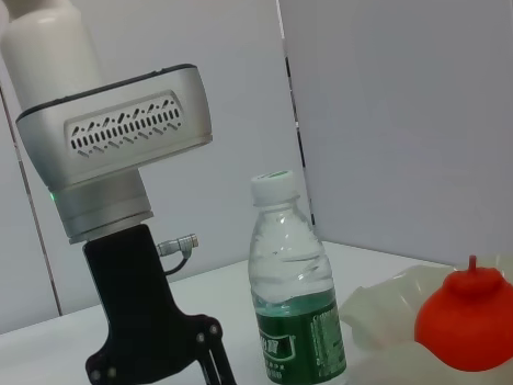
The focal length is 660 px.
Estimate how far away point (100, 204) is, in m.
0.382
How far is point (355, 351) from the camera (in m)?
0.594
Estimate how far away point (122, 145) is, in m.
0.351
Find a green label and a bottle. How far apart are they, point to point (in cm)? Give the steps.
Green label: at (301, 344), depth ≈ 47.3 cm
Bottle: at (289, 264), depth ≈ 46.7 cm
Offset across the image ≈ 5.8 cm
Depth offset = 47.3 − 46.7 = 0.6 cm
Straight-line distance = √(offset across the image² + depth offset²) = √(5.8² + 0.6²) = 5.8 cm
